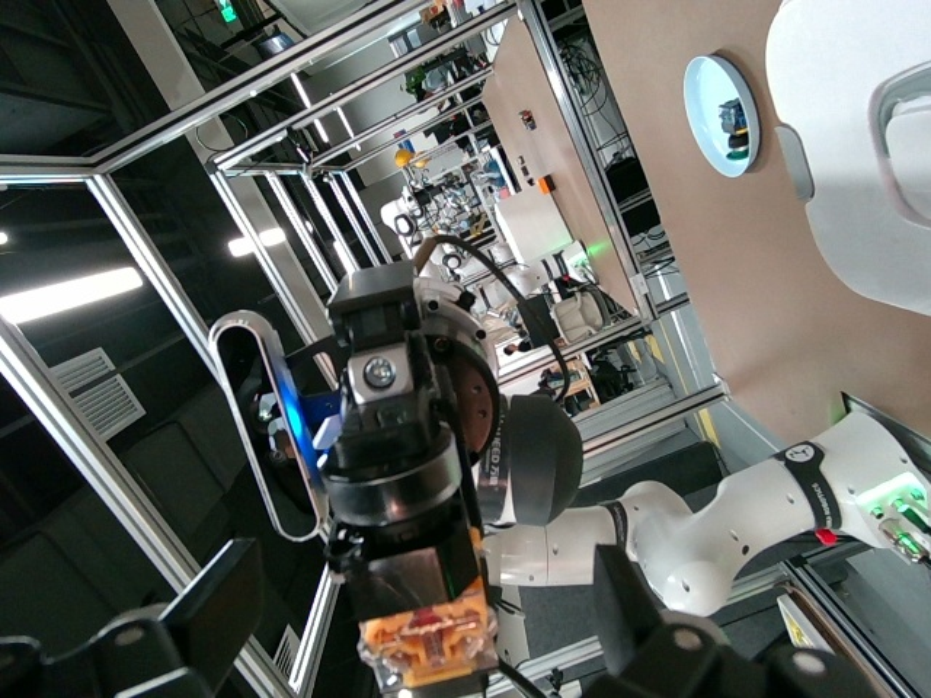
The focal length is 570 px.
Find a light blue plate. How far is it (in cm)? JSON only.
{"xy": [713, 80], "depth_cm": 80.3}
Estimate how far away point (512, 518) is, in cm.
37.4
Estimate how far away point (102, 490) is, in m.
0.93
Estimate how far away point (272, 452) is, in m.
0.32
